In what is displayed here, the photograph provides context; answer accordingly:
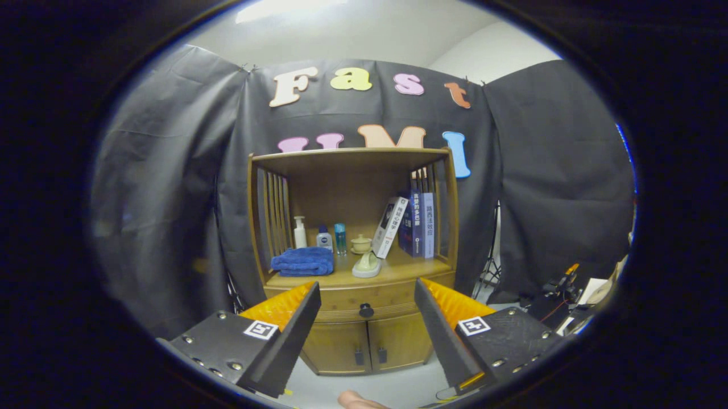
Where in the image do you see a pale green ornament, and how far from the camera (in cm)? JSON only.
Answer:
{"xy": [367, 266], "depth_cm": 48.7}

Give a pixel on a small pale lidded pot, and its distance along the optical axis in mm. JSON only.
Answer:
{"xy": [362, 243], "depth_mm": 687}

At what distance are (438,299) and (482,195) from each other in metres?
1.048

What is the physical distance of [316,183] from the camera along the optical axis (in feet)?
2.513

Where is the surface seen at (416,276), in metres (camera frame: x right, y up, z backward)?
(0.131, -0.204, -0.472)

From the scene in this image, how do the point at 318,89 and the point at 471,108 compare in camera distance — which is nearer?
the point at 318,89

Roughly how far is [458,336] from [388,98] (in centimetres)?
112.0

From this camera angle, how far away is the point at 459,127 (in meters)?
0.921

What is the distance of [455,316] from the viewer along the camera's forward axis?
0.269 feet

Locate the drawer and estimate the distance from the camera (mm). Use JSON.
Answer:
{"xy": [341, 301], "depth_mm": 431}

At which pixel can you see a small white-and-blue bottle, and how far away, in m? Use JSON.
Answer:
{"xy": [325, 238], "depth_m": 0.697}

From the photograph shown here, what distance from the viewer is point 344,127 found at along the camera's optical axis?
815 mm

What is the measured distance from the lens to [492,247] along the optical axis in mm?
1078

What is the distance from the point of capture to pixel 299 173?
659mm

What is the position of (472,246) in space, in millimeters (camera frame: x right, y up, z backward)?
(633, -241, -987)

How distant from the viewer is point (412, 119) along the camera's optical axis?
0.874 meters

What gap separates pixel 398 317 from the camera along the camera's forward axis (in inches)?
17.98

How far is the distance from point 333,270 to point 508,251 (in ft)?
3.800

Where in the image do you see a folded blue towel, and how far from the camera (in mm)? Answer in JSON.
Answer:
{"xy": [302, 261], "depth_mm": 483}

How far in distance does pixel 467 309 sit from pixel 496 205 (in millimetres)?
1213

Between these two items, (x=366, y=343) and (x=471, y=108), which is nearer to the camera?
(x=366, y=343)

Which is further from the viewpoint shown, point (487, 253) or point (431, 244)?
point (487, 253)

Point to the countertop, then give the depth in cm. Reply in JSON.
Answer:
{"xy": [398, 264], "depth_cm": 57.5}
